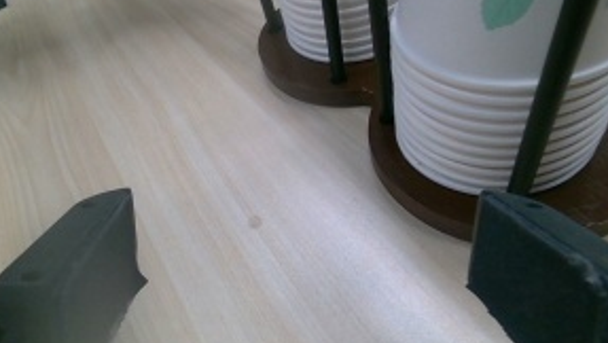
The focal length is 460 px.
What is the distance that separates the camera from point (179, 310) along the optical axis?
176 millimetres

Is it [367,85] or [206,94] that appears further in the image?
[206,94]

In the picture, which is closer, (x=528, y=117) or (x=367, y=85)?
(x=528, y=117)

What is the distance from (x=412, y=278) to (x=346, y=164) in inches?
2.39

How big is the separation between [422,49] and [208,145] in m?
0.125

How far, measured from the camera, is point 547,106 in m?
0.124

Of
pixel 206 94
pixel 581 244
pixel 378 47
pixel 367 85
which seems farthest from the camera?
pixel 206 94

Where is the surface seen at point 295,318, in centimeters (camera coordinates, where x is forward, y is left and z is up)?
(16.5, 0.3, -5.3)

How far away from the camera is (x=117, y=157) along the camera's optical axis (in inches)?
9.48

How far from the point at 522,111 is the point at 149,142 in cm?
18.0

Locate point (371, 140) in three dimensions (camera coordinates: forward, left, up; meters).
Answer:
(0.198, -0.028, 0.013)

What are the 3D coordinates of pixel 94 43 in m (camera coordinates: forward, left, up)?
(0.328, 0.154, 0.094)

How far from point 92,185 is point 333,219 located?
0.425 feet

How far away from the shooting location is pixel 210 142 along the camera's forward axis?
0.233 meters

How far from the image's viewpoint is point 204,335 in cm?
16.7

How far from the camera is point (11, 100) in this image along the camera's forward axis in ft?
0.988

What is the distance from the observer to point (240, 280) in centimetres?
17.9

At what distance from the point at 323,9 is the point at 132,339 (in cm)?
15.5

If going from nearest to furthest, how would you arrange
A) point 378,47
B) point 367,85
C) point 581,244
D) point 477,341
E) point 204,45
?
point 581,244, point 477,341, point 378,47, point 367,85, point 204,45

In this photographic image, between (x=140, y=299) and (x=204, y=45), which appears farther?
(x=204, y=45)

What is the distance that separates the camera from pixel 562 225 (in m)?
0.083

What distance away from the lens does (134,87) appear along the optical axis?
27.9 cm

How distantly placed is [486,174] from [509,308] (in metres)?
0.080
